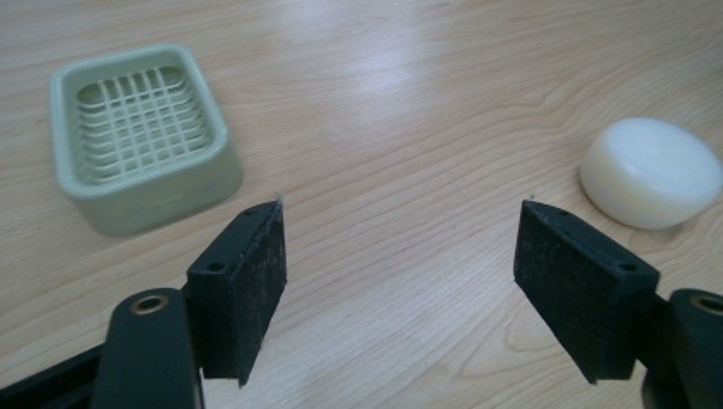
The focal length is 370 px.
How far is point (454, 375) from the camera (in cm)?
16.5
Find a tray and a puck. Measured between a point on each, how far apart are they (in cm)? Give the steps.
Tray: pixel (140, 135), depth ≈ 21.7 cm
Puck: pixel (652, 171), depth ≈ 19.8 cm
Difference across the image ≈ 28.9 cm
Depth difference = 21.7 - 19.8 = 1.9 cm
Straight-line distance = √(difference across the image² + depth difference²) = √(28.9² + 1.9²) = 29.0 cm
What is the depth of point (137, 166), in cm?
20.4
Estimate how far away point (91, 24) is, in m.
0.317
